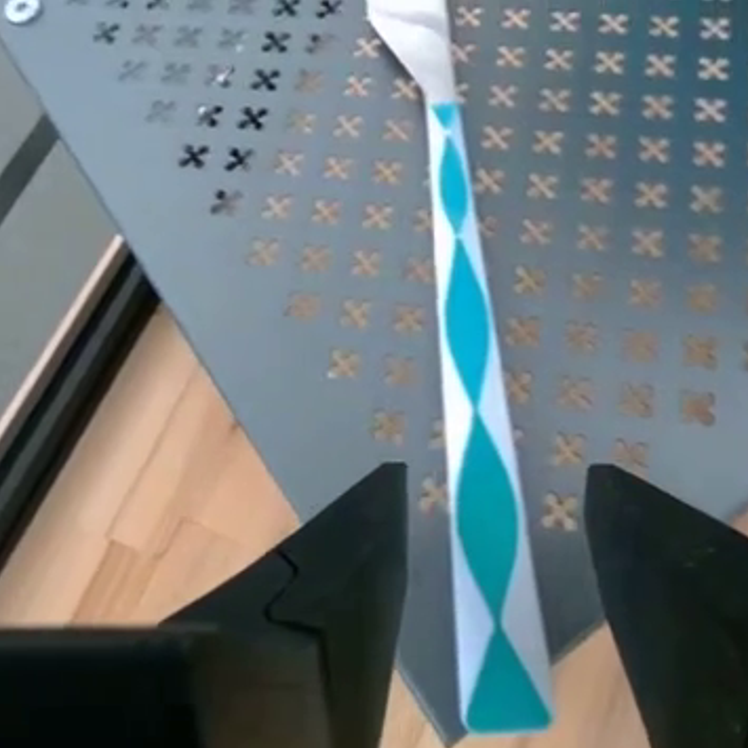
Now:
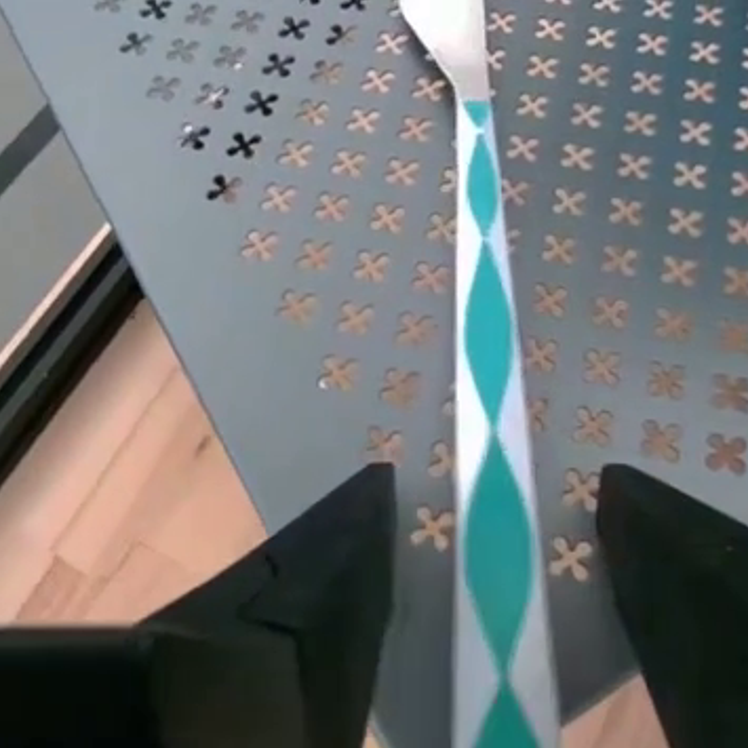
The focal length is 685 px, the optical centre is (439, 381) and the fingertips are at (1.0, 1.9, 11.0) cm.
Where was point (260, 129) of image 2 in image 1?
[253, 143]
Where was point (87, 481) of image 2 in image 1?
[132, 468]
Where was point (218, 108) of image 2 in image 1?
[212, 126]
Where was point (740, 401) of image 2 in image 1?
[707, 358]
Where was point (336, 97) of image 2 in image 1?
[321, 106]
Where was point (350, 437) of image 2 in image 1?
[359, 419]
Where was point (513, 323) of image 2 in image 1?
[488, 313]
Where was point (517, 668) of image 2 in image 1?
[508, 616]
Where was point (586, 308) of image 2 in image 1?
[563, 284]
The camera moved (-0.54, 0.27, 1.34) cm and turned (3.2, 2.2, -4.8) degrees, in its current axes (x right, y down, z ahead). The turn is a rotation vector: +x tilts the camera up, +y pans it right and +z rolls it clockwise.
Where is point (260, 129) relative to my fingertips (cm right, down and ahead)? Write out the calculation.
In image 1: (253, 143)
Lens distortion: small
Without the rotation = (253, 143) rotated by (-3.2, -2.2, 4.8) degrees = (247, 167)
Shift in y = 167 - 129 = 38 px
Pixels from centre = 167 - 381 = -214 px
Depth = (focal length · move down - pixels from centre · move ahead) / shift = (685 · 0.27 - (-214) · 1.34) / 38 = (184.95 - (-286.76)) / 38 = 471.71 / 38 = 12.4 cm
Right of the camera = (x - centre x) · depth / focal length = (260 - 439) · 12.4 / 685 = -3.2 cm
Down from the camera = (y - centre y) · depth / focal length = (129 - 381) · 12.4 / 685 = -4.6 cm
Offset = (right, down, depth) - fingertips = (-3.2, -4.6, 12.4) - (1.0, 1.9, 11.0) = (-4.2, -6.5, 1.4) cm
Between the fingers? no
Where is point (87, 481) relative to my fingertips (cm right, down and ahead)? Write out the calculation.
In image 1: (132, 468)
Lens distortion: small
Without the rotation = (132, 468) rotated by (-3.2, -2.2, 4.8) degrees = (89, 481)
Shift in x = 89 - 87 = 2 px, too small to triangulate
Depth ≈ 26.5 cm
Right of the camera ≈ -13.8 cm
Down from the camera ≈ 3.9 cm
Offset = (right, down, depth) - fingertips = (-13.8, 3.9, 26.5) - (1.0, 1.9, 11.0) = (-14.8, 2.0, 15.5) cm
Between the fingers? no
